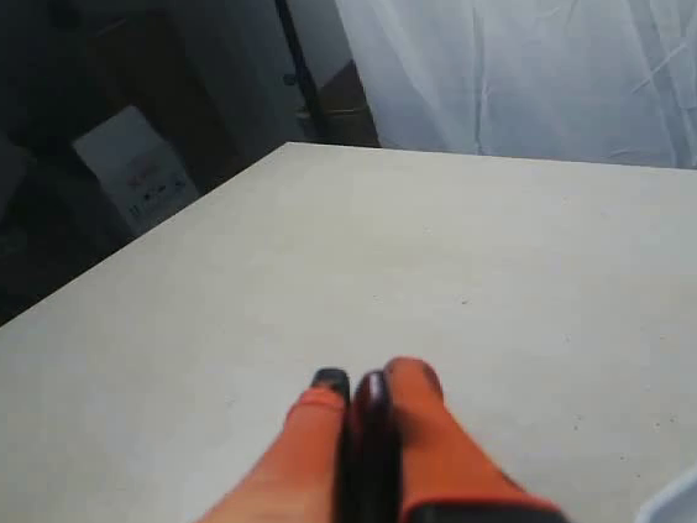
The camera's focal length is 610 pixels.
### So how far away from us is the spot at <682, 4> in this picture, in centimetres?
About 59.9 cm.

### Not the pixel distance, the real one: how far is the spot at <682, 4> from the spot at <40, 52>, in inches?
Roughly 78.8 in.

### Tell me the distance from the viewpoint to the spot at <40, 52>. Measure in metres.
Estimated at 2.023 m.

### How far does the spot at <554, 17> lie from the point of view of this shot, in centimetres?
Estimated at 69.8 cm.

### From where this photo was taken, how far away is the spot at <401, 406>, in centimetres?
Roughly 9.9 cm.

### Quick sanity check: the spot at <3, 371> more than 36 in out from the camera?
nope

